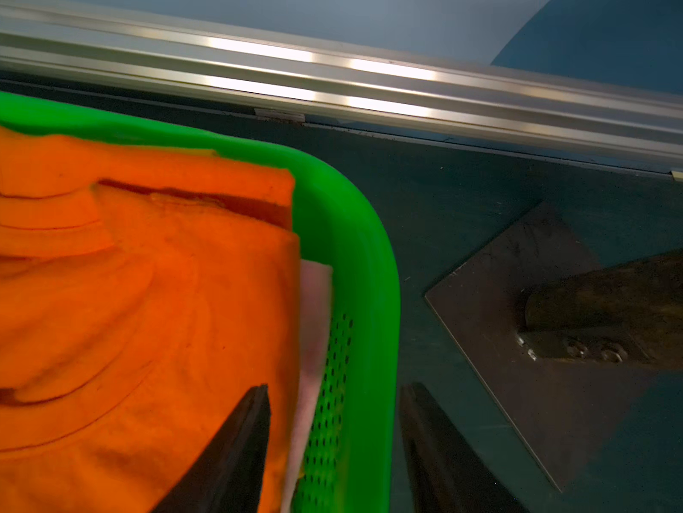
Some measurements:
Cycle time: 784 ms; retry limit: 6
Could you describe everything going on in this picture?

A bright green basket with small holes in its side holds folded orange fabric and a paler pinkish piece beside it. To the right, a dark post stands on a square metal plate on a dark surface, and a shiny metal rail runs across the top. Two dark gripper fingers reach in from the bottom edge.

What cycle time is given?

The cycle time is 784 ms.

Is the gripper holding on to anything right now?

No, its two dark fingers are open and nothing is held between them.

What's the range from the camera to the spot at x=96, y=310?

~0.141 m

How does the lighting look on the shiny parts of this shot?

Bright glare, with some overexposed highlights.

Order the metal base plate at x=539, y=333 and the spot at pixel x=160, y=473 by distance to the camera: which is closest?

the spot at pixel x=160, y=473

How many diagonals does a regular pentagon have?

A regular pentagon has five diagonals.

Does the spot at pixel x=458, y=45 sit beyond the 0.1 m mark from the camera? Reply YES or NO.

YES

